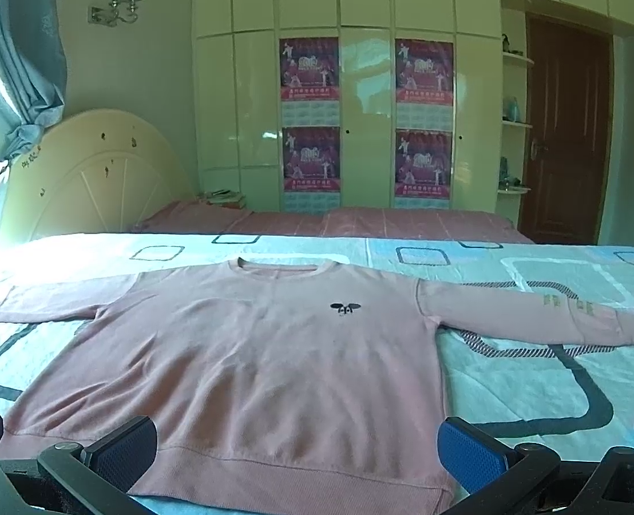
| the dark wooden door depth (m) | 3.00 |
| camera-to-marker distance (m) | not found |
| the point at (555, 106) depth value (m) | 2.93 |
